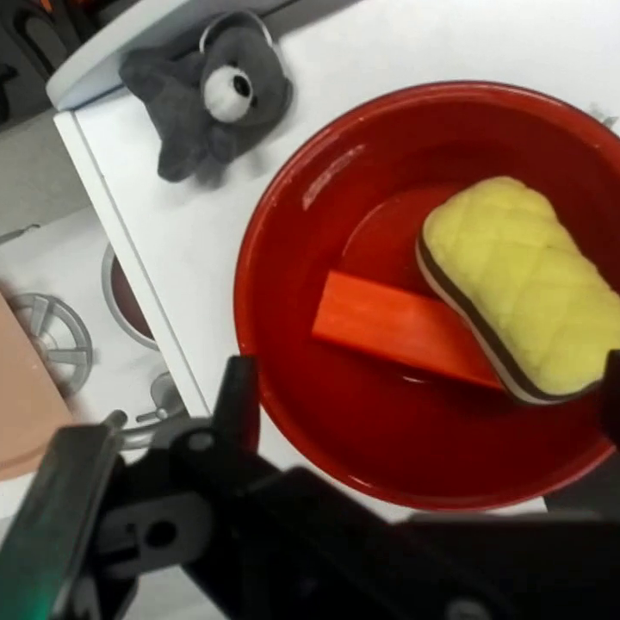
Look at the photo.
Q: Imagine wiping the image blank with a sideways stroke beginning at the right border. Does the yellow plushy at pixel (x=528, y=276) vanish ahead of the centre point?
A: Yes
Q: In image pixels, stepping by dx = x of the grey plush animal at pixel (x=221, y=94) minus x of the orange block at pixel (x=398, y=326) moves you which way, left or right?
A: Left
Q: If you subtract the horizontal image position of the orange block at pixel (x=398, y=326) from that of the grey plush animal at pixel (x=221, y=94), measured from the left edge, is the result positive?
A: No
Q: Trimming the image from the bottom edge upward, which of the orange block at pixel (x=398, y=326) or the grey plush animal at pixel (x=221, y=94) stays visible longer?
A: The grey plush animal
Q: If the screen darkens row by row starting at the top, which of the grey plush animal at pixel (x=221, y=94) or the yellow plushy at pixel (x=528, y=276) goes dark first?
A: The grey plush animal
